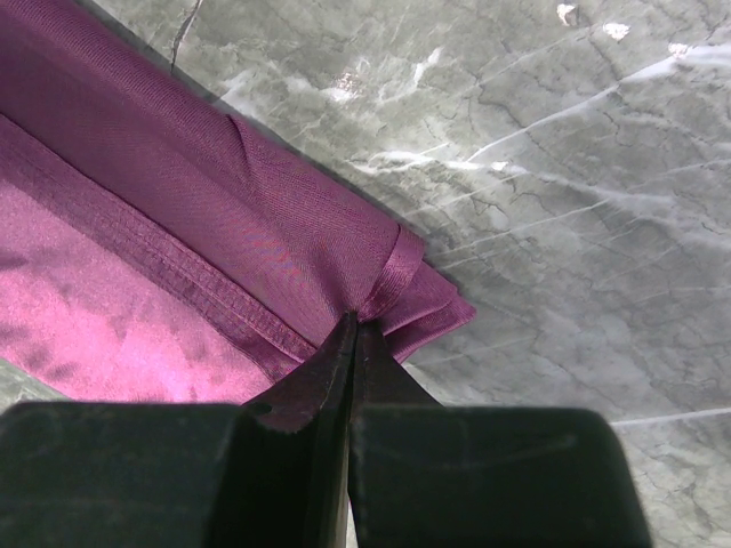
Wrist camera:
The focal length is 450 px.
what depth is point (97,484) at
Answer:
3.0 centimeters
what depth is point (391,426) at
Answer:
3.3 centimeters
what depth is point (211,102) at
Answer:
12.6 centimeters
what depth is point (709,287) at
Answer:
11.8 centimeters
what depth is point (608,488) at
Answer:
3.0 centimeters
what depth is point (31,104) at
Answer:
13.7 centimeters
